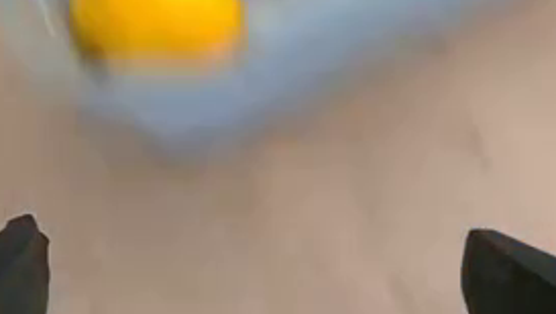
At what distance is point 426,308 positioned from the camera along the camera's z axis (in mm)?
206

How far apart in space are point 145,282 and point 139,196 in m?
0.031

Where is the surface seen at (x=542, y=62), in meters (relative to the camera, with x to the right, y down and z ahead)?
(0.085, -0.031, 0.223)

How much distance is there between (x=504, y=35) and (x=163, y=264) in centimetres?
13.7

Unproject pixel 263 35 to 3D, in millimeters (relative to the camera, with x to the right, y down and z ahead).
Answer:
(-6, -45, 243)

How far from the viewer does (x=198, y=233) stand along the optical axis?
0.743 feet

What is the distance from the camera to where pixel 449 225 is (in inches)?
8.37

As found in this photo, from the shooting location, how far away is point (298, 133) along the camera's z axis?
23.0 centimetres

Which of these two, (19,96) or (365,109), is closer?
(365,109)

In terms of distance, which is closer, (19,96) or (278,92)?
(278,92)

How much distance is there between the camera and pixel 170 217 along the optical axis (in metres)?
0.230

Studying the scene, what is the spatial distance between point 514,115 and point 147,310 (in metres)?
0.135

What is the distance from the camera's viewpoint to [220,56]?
0.602ft

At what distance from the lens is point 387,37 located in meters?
0.233

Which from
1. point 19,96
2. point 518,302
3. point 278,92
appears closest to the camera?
point 518,302

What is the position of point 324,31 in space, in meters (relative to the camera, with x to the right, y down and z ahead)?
(0.014, -0.038, 0.203)

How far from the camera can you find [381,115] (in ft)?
0.745

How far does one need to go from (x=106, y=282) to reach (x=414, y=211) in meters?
0.106

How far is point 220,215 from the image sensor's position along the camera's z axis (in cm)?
22.7

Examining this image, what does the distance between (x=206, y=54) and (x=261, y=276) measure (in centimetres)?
7.8

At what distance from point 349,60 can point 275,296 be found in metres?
0.085

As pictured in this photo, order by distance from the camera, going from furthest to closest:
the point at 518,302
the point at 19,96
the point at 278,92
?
1. the point at 19,96
2. the point at 278,92
3. the point at 518,302

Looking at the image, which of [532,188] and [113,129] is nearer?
[532,188]
